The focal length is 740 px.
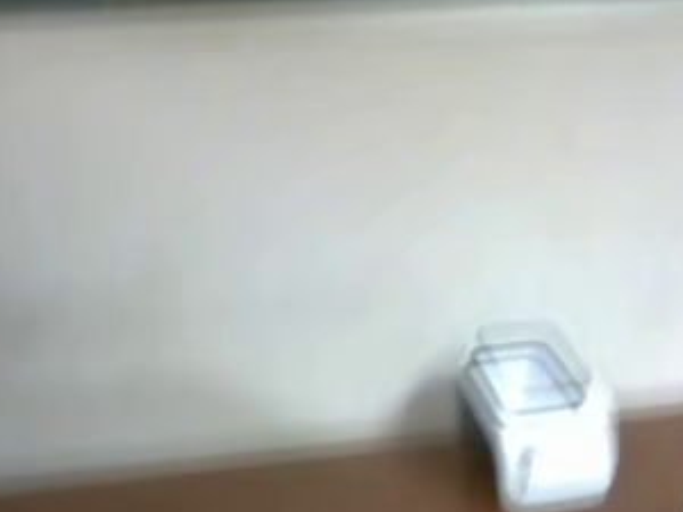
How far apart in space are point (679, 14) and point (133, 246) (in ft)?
1.664

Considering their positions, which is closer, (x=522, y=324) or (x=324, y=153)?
(x=324, y=153)

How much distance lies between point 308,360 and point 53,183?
0.261 meters

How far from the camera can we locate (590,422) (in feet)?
1.788

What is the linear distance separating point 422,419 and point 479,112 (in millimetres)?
280

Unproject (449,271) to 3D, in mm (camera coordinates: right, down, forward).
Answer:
(95, 14, 654)

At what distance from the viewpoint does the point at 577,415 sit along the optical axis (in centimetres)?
54.3

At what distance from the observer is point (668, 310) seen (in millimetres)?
690

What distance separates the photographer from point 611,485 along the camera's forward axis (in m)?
0.552

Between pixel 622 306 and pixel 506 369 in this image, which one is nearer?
pixel 506 369

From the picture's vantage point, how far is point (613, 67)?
638 millimetres

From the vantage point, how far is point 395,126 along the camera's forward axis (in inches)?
24.52

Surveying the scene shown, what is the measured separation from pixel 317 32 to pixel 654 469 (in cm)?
43.3

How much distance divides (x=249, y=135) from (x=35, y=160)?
0.568ft

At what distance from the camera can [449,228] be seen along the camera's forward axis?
2.118 feet

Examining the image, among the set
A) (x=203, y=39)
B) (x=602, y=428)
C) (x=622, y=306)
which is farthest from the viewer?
(x=622, y=306)

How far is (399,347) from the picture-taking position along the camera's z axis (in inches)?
26.07

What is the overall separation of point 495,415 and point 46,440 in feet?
1.255

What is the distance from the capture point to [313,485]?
1.888 feet

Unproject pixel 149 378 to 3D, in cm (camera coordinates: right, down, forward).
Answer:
(-16.7, 10.6, 63.9)

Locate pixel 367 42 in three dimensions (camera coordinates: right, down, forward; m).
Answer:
(0.021, -0.176, 0.607)

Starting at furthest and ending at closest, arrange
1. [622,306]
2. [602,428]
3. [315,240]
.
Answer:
[622,306] > [315,240] > [602,428]
